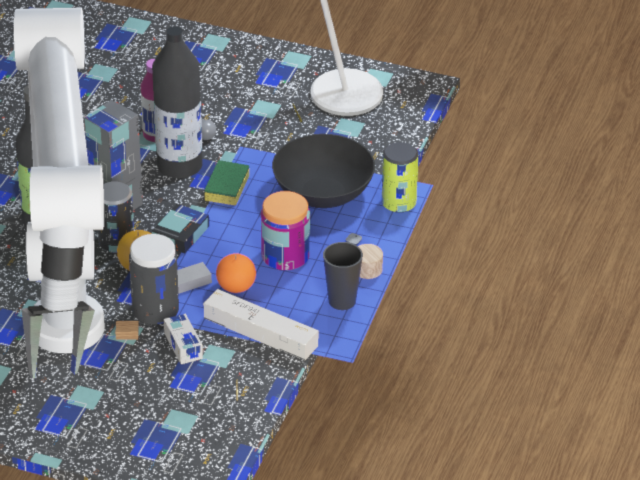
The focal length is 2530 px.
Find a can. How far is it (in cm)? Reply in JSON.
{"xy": [116, 215], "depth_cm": 457.7}
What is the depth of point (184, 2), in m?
6.512
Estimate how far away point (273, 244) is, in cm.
456.3
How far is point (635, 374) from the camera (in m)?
5.447
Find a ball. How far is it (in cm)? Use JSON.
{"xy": [208, 129], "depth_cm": 487.3}
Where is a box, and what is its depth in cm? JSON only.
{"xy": [261, 324], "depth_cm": 443.5}
